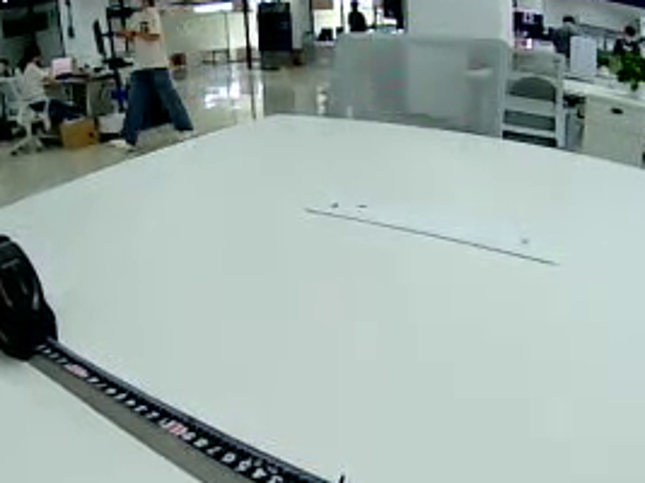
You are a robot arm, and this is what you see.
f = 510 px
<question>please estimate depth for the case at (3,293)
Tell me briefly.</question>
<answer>Looks like 31.5cm.</answer>
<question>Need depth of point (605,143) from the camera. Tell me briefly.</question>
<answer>Close to 289.6cm.</answer>
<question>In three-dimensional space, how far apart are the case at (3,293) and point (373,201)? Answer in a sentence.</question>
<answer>My estimate is 45.9cm.</answer>
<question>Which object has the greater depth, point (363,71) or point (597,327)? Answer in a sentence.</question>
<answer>The farther one is point (363,71).</answer>
